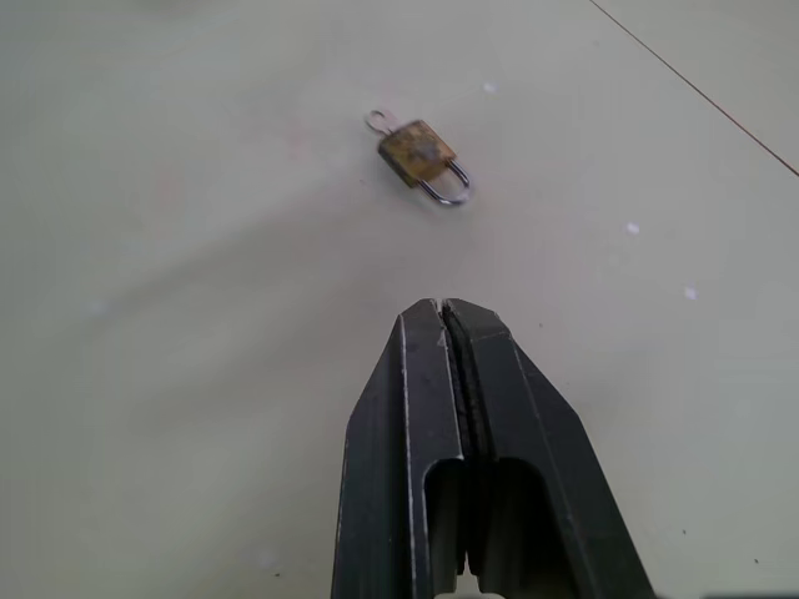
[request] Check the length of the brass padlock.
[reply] 2.2 inches
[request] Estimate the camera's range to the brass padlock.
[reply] 7.8 inches
